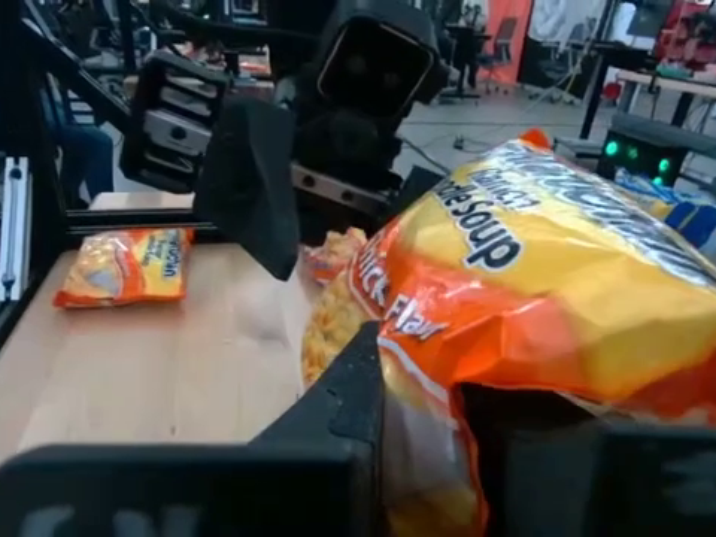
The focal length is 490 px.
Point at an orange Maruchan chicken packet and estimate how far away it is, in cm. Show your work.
Pixel: (127, 270)
Opposite edges: (71, 270), (182, 265)
Apparent size = √((182 − 71)² + (270 − 265)²) = 111 px
Actual size ≈ 10.1 cm
Depth = focal length × actual size / apparent size = 490 × 10.1 / 111 = 44.6 cm
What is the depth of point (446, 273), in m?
0.088
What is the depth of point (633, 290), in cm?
6.7
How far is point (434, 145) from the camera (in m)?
3.886
